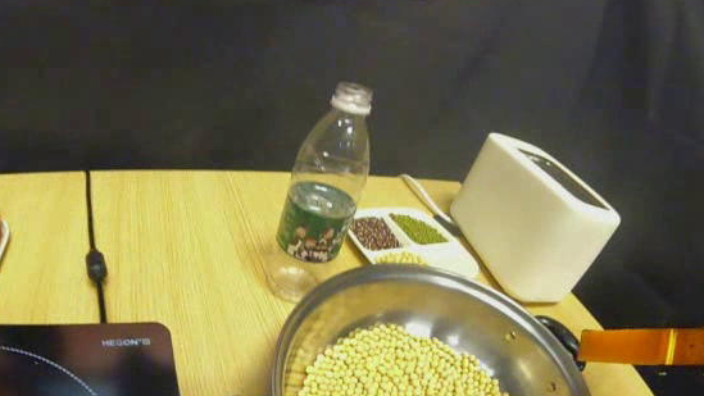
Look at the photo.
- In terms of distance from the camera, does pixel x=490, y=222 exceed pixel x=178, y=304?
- yes
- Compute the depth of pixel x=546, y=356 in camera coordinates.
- about 31 cm
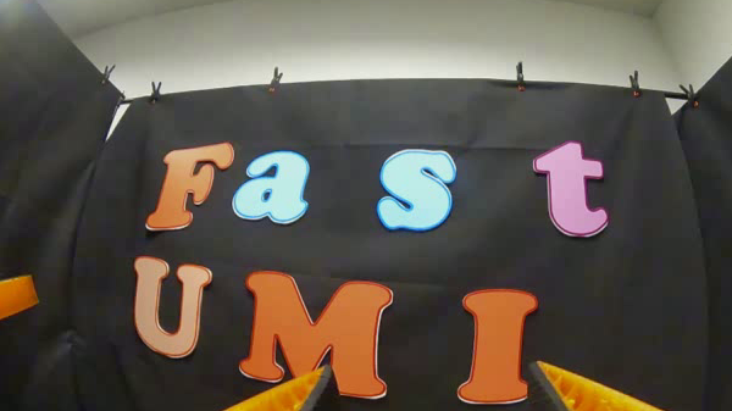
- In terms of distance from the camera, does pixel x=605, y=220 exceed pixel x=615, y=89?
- no
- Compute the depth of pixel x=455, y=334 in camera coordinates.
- about 74 cm
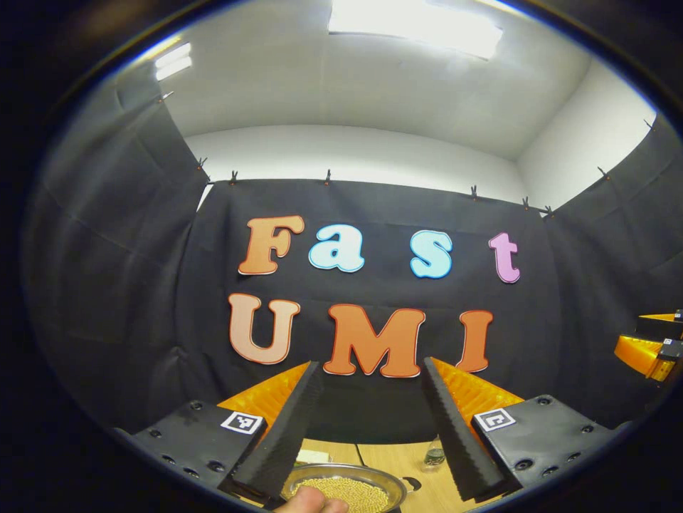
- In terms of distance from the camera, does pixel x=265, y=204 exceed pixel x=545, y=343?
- yes
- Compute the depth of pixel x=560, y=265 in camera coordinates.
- about 65 cm
